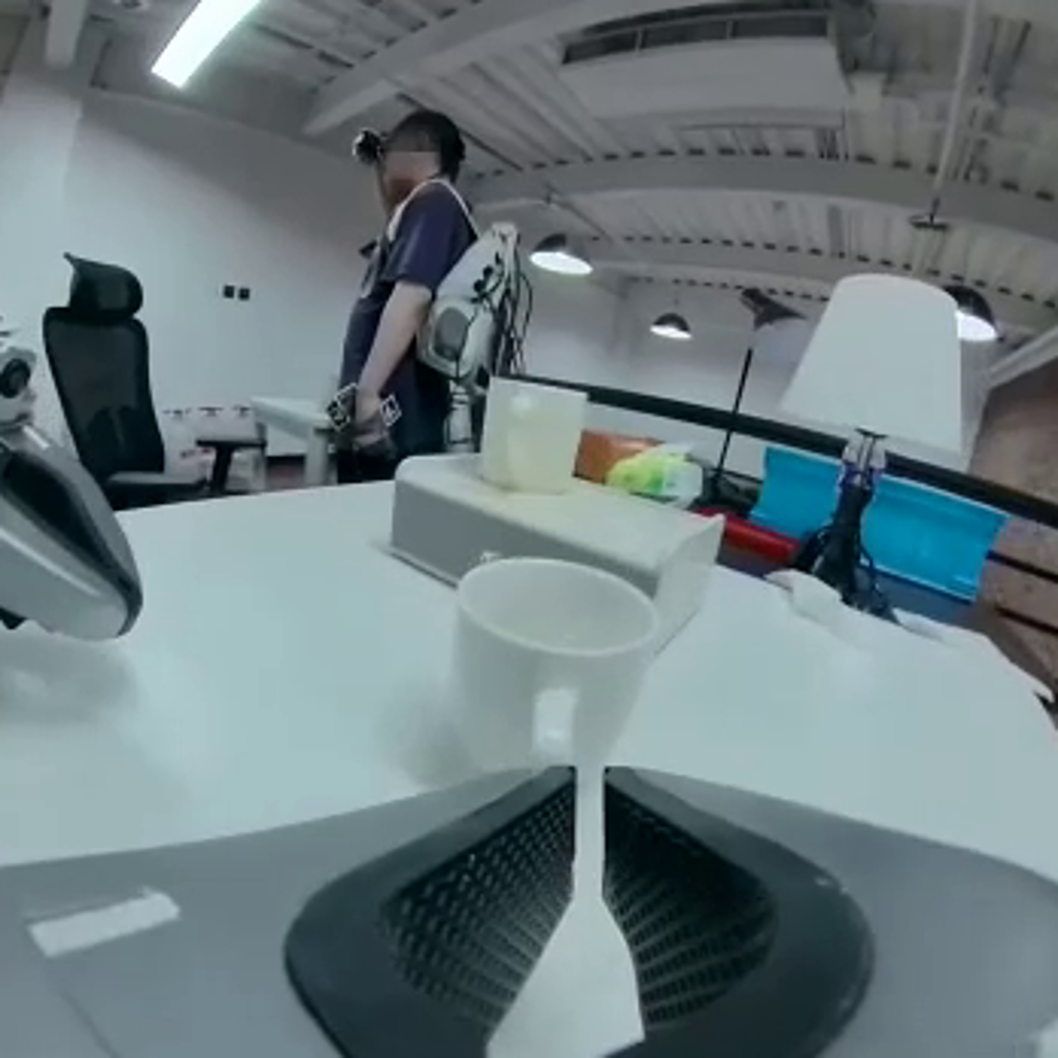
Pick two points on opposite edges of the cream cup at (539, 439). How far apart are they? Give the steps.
Real size: about 8.0 cm
Edges: (483, 432), (580, 444)
Size in pixels = sqrt((580 - 483)^2 + (444 - 432)^2) = 98 px
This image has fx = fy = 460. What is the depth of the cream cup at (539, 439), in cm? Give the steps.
Distance = focal length * real size / size in pixels = 460 * 8.0 / 98 = 37.6 cm
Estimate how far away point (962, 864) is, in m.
0.15
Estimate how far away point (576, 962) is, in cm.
11.5
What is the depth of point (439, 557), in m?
0.35
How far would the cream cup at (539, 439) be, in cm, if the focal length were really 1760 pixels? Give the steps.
Distance = focal length * real size / size in pixels = 1760 * 8.0 / 98 = 143.7 cm
